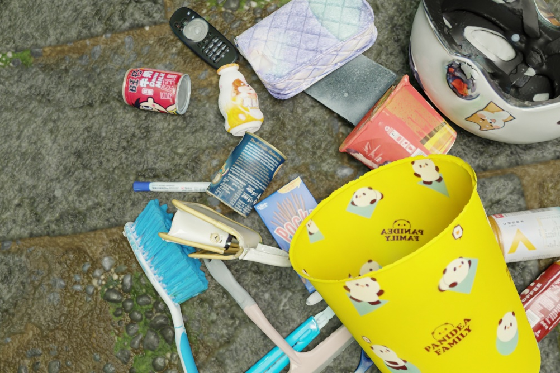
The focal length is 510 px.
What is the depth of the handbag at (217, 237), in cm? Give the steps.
Endpoints: (172, 203), (290, 262)
True size ≈ 18.6 cm
Apparent size = √((290 - 172)² + (262 - 203)²) = 132 px
Distance from the camera = focal length × true size / apparent size = 510 × 18.6 / 132 = 71.9 cm
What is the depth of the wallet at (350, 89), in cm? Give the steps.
Endpoints: (373, 60), (329, 108)
True size ≈ 9.8 cm
Apparent size = √((373 - 329)² + (108 - 60)²) = 65 px
Distance from the camera = focal length × true size / apparent size = 510 × 9.8 / 65 = 76.9 cm
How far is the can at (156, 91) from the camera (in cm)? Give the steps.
Endpoints: (122, 85), (190, 94)
True size ≈ 10.9 cm
Apparent size = √((190 - 122)² + (94 - 85)²) = 69 px
Distance from the camera = focal length × true size / apparent size = 510 × 10.9 / 69 = 80.6 cm
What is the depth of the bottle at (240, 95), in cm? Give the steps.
Endpoints: (228, 63), (249, 132)
True size ≈ 11.2 cm
Apparent size = √((249 - 228)² + (132 - 63)²) = 72 px
Distance from the camera = focal length × true size / apparent size = 510 × 11.2 / 72 = 79.3 cm
